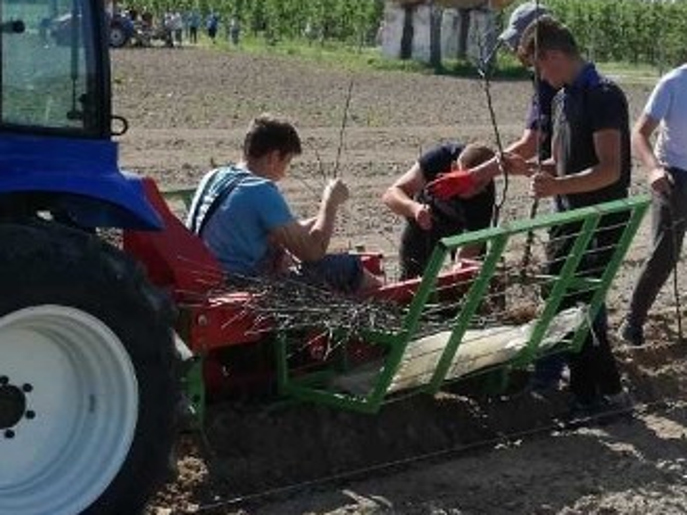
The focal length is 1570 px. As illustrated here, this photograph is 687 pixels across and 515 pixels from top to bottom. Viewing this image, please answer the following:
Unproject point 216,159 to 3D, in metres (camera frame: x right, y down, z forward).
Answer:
(-1.30, -1.00, 16.12)

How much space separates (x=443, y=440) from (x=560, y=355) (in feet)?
3.11

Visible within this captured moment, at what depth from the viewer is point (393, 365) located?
5.90 m

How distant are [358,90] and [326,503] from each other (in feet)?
77.4

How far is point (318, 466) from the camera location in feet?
19.8

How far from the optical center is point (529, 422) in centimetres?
692

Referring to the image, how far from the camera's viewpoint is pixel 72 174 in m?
4.91

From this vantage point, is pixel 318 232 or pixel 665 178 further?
pixel 665 178

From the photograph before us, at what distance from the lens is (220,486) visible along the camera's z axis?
5.70 metres

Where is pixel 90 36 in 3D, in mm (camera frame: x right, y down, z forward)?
(-810, -710, 5085)

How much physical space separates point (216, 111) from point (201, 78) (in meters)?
7.16

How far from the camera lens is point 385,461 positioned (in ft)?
20.4

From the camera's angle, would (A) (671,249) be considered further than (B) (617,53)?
No

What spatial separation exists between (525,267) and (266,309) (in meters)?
1.48

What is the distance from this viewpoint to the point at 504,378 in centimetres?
688

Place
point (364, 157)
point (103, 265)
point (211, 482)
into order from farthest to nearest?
point (364, 157)
point (211, 482)
point (103, 265)

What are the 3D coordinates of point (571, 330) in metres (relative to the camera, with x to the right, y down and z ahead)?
(0.99, 0.32, 6.80)

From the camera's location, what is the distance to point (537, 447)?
651cm

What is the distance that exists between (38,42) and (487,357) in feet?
8.03

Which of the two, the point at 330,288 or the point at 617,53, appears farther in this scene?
the point at 617,53

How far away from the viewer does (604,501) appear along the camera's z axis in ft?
18.7

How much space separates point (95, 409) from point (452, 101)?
75.2 feet

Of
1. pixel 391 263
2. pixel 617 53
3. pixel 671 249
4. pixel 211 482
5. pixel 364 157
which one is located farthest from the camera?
pixel 617 53
